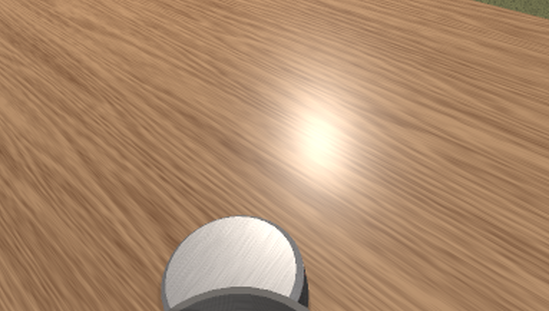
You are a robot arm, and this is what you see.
Between the can at (235, 261) and the spot at (242, 295), the nearer to the camera turns out to be the spot at (242, 295).
The depth at the spot at (22, 68) is 53.5 centimeters.
Of the spot at (406, 32) and the spot at (26, 55), the shallower in depth is the spot at (406, 32).
In camera coordinates, the spot at (414, 58) has a depth of 43.2 centimeters.
